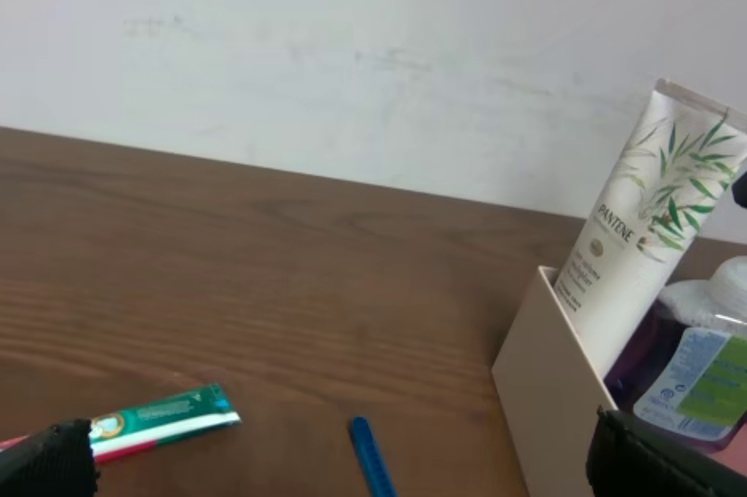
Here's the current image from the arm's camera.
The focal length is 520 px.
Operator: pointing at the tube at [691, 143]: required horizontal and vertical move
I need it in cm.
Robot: right: 16.4 / up: 1.6
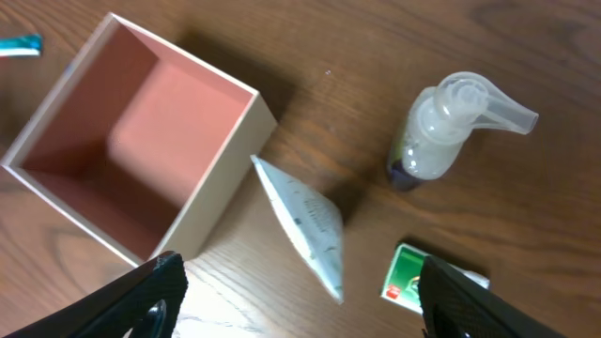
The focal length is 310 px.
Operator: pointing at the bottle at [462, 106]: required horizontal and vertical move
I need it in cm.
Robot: right: 9.7 / up: 2.9
